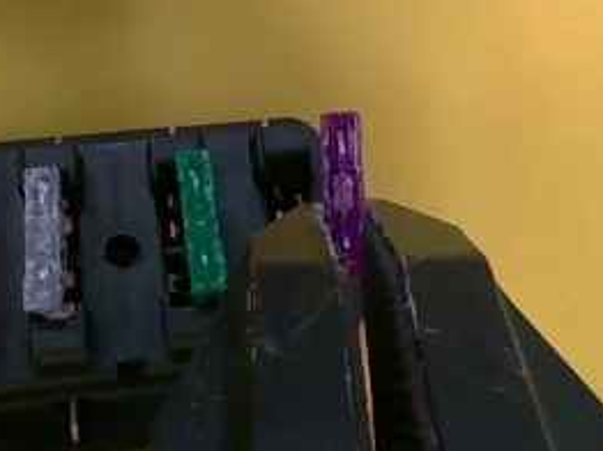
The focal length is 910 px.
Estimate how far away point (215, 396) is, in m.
0.069
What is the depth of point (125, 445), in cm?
13.0
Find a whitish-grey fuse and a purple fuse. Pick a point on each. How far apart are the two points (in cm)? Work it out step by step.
Whitish-grey fuse: pixel (42, 180), depth ≈ 12.5 cm
Purple fuse: pixel (344, 196), depth ≈ 11.1 cm
Difference across the image ≈ 4.1 cm
Depth difference = 12.5 - 11.1 = 1.4 cm
Distance = sqrt(difference across the image^2 + depth difference^2) = sqrt(4.1^2 + 1.4^2) = 4.3 cm
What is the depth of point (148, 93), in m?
0.157
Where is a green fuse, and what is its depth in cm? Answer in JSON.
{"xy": [196, 173], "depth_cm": 12.6}
